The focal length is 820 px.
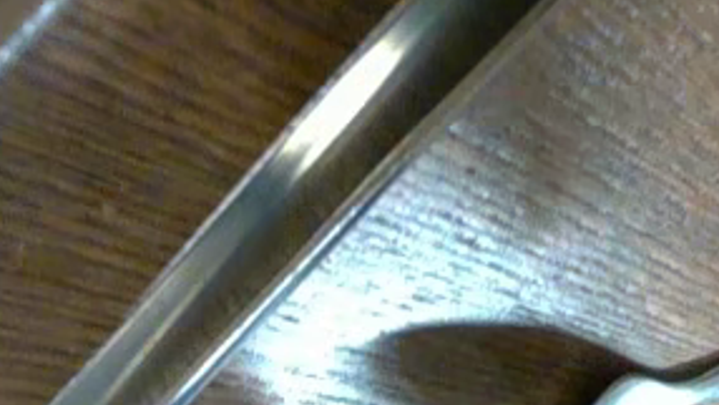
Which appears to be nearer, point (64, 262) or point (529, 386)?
point (64, 262)

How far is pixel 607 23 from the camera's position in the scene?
0.076m

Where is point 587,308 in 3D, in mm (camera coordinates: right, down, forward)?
(28, 13, 99)

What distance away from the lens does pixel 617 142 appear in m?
0.085

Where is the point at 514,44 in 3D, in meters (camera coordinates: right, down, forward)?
(0.014, -0.015, 0.075)

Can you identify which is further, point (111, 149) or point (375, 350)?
point (375, 350)

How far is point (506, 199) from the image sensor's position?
86mm

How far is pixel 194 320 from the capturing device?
8.4cm

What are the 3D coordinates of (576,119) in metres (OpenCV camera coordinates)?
(0.022, -0.009, 0.082)

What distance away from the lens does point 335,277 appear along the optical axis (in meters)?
0.086

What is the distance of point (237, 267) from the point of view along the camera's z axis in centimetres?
8.1

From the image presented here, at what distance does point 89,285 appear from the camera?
7.9 centimetres

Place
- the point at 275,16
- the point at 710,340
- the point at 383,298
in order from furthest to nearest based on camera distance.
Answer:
the point at 710,340 > the point at 383,298 > the point at 275,16

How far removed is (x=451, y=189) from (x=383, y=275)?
0.039 ft

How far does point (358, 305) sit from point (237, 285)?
13 millimetres

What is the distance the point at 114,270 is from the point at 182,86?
19 mm

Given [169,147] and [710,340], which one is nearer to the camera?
[169,147]

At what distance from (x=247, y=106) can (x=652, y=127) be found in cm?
4.3

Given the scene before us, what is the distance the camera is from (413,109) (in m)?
0.076

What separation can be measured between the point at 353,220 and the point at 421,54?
0.018 metres

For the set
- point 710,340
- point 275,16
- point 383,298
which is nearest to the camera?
point 275,16

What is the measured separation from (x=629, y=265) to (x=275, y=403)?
4.5cm

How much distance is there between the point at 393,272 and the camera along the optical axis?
0.087 m
